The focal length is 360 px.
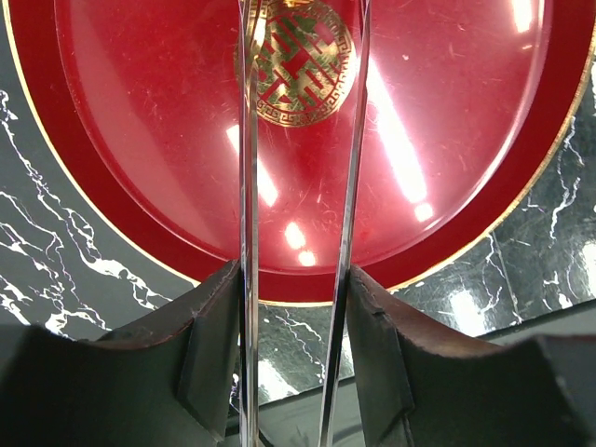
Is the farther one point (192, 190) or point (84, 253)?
point (84, 253)

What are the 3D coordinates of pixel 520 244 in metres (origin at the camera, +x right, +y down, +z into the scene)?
(0.153, 0.012, 0.250)

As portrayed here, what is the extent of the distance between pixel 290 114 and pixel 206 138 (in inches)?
2.19

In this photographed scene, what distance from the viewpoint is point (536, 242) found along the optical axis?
0.25 meters

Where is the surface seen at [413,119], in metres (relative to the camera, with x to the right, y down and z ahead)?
(0.069, -0.065, 0.218)

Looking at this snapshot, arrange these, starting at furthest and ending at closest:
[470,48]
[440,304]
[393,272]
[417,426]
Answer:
[440,304]
[393,272]
[470,48]
[417,426]

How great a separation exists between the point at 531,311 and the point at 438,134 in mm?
159

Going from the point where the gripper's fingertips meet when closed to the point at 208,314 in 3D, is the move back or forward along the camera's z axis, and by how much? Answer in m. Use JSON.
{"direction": "back", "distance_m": 0.058}

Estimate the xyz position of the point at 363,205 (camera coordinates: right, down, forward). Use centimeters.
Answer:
(4.3, -1.4, 24.1)

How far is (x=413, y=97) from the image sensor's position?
0.21 metres

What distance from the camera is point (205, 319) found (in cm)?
8.8

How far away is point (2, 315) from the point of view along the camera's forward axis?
0.30m

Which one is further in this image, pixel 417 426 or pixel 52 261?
pixel 52 261

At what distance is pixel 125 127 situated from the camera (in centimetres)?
23.0

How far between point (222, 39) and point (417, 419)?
0.21m

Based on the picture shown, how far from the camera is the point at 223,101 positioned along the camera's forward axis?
0.22m

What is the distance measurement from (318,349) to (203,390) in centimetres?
22.1

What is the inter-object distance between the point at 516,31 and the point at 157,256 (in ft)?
0.82

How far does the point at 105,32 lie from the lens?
0.21 metres

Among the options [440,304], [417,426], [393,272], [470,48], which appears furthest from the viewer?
[440,304]

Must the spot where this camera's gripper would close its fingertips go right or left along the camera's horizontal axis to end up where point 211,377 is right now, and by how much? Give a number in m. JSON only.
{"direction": "left", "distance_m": 0.021}

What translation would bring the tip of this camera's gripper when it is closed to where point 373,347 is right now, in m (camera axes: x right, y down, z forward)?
(0.021, 0.012, -0.055)

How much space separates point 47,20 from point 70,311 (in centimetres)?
21.4

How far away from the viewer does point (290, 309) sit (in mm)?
282

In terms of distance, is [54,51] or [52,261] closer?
[54,51]

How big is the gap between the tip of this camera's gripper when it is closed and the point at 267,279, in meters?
0.11

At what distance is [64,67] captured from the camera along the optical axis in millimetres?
214
